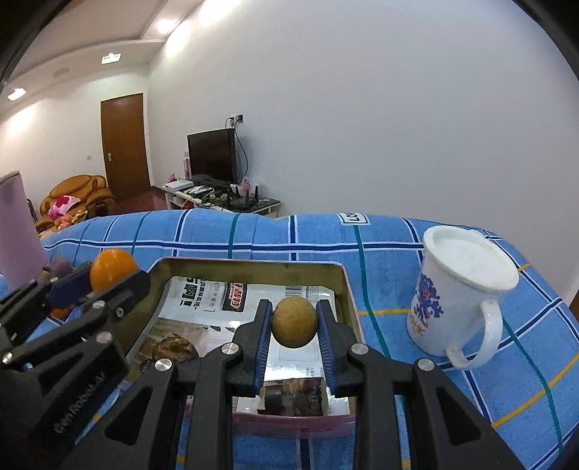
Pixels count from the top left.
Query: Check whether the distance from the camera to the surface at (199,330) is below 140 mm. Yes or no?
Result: No.
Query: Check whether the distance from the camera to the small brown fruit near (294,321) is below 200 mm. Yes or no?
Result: Yes.
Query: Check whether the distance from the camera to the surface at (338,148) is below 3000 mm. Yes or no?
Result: Yes.
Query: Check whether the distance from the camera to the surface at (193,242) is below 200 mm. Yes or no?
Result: No.
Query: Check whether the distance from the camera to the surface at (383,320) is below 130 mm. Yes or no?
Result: No.
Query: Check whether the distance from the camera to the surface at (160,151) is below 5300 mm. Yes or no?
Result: Yes.
